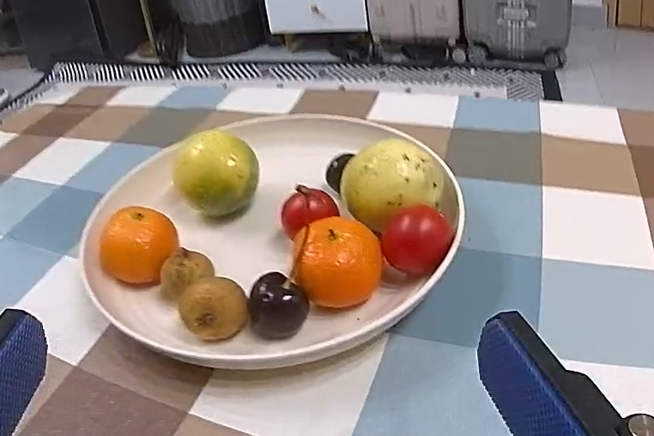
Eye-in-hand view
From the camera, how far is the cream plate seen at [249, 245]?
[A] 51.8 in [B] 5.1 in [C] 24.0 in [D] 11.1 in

D

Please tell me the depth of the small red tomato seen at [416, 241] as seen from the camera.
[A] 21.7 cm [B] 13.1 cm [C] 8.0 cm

A

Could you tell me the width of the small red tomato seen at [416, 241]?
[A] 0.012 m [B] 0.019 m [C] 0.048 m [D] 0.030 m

D

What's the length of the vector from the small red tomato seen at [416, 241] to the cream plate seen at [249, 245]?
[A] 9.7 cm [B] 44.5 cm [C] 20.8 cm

A

